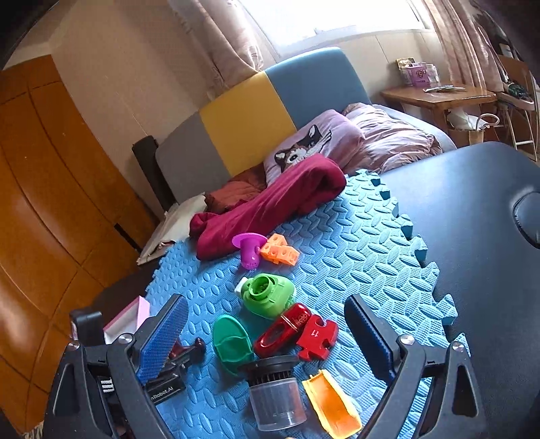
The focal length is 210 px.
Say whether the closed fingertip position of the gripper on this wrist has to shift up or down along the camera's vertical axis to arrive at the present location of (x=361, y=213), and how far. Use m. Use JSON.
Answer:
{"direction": "up", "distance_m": 0.070}

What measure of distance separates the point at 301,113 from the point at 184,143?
59.3 centimetres

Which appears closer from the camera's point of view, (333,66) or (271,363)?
(271,363)

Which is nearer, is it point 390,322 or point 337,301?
point 390,322

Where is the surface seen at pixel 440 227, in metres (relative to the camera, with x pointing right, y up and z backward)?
(0.230, 0.011, -0.200)

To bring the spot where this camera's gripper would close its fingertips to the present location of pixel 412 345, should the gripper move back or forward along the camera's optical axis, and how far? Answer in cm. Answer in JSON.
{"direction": "back", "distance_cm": 7.2}

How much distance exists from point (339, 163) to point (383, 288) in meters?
0.394

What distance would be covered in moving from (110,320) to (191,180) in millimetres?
777

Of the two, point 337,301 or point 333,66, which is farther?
point 333,66

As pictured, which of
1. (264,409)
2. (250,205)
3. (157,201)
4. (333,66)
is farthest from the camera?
(157,201)

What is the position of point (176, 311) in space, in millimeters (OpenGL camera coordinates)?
(-46, -39, -96)

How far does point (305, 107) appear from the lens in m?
0.746

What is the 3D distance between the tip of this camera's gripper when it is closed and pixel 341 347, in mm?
111

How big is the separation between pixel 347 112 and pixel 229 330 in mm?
849

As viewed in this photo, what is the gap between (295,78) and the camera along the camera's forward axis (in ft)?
2.268

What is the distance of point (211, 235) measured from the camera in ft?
1.287

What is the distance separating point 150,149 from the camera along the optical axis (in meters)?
1.055

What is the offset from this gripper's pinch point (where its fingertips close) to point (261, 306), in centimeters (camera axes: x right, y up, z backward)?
(-0.6, -4.0, -8.7)

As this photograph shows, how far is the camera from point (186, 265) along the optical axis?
17.21 inches

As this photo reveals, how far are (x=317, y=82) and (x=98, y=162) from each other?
1498 mm

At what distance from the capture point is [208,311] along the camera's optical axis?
29.7 centimetres

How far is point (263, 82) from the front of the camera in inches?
28.58

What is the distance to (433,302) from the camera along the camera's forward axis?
0.485 ft

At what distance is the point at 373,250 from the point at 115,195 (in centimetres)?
156.8

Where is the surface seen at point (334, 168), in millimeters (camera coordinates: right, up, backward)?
(106, 104, -295)

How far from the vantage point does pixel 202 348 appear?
0.764 feet

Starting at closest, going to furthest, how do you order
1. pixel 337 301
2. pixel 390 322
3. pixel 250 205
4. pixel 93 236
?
pixel 390 322
pixel 337 301
pixel 250 205
pixel 93 236
